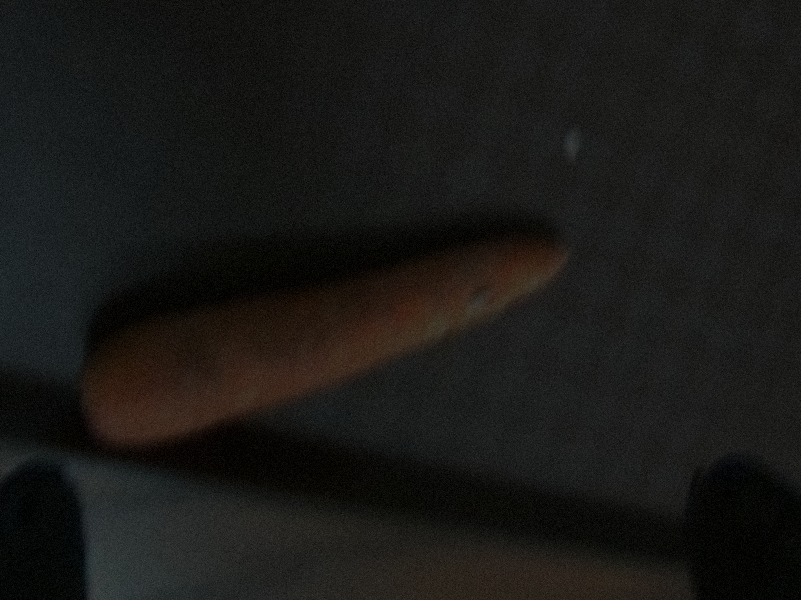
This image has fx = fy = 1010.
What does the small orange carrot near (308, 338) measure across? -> 2.4cm.
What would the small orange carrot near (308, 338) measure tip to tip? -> 13.1cm.
